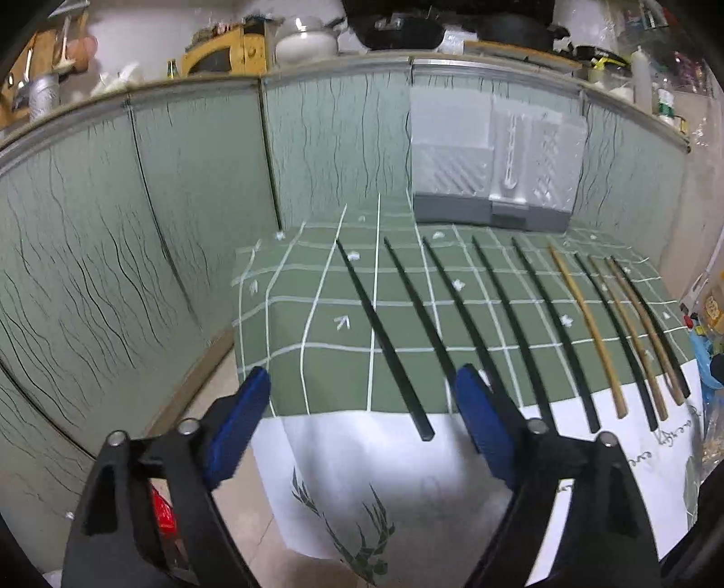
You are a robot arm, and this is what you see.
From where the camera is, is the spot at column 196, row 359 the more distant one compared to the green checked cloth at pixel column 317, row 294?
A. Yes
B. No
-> A
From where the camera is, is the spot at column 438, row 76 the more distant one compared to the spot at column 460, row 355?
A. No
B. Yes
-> B
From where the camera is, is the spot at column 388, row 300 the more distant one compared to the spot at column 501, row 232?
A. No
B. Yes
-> A
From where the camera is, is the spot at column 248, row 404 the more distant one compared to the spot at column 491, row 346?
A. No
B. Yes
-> A
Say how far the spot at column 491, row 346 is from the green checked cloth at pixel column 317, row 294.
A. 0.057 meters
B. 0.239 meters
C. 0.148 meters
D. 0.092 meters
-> C
